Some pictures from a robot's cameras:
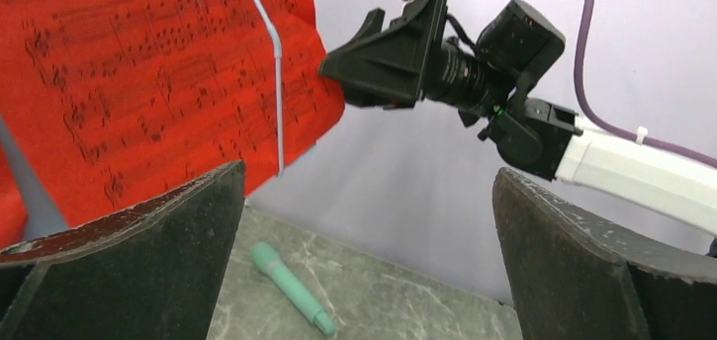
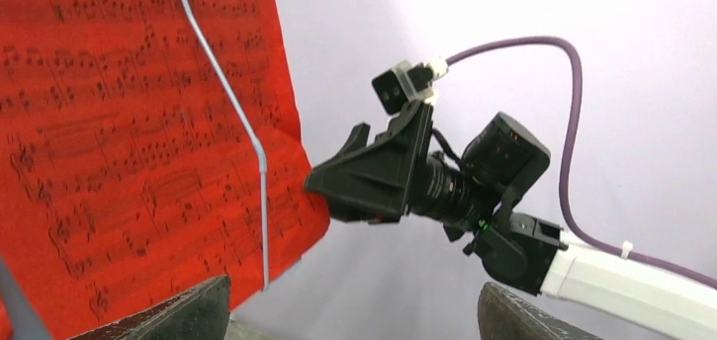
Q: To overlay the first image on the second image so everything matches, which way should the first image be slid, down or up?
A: Down.
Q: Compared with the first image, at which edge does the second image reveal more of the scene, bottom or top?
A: Top.
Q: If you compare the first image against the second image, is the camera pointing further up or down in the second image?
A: Up.
